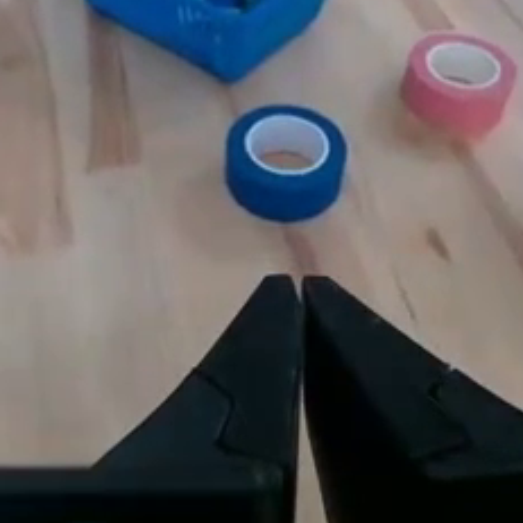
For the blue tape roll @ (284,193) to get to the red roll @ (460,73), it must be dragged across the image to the right.
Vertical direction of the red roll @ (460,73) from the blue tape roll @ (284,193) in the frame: up
